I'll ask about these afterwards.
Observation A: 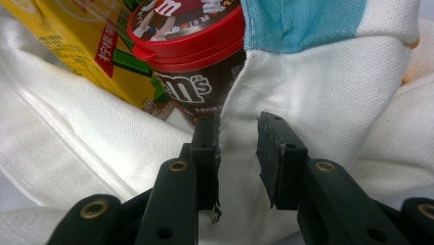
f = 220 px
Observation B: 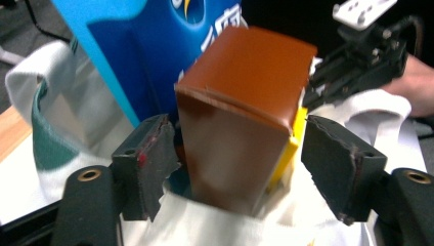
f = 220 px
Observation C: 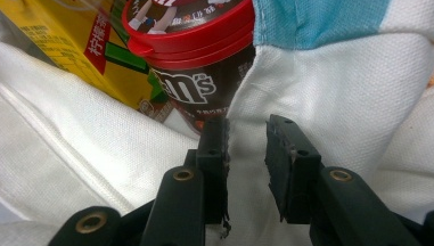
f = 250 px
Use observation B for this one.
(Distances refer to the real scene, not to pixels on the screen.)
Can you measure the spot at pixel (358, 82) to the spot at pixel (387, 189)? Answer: 22.6cm
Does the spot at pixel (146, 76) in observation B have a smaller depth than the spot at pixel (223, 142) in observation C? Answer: no
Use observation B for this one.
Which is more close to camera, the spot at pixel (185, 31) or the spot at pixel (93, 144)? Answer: the spot at pixel (185, 31)
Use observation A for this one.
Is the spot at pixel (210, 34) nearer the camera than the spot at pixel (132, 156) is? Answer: yes
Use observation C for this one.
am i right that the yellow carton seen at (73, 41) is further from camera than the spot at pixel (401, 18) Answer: yes
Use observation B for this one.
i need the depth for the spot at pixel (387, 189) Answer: 6.4cm
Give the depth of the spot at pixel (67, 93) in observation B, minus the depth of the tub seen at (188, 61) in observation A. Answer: 5.4cm
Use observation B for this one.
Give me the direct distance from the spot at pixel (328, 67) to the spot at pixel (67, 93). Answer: 29.3cm
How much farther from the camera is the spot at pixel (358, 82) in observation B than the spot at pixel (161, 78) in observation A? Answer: 13.9cm
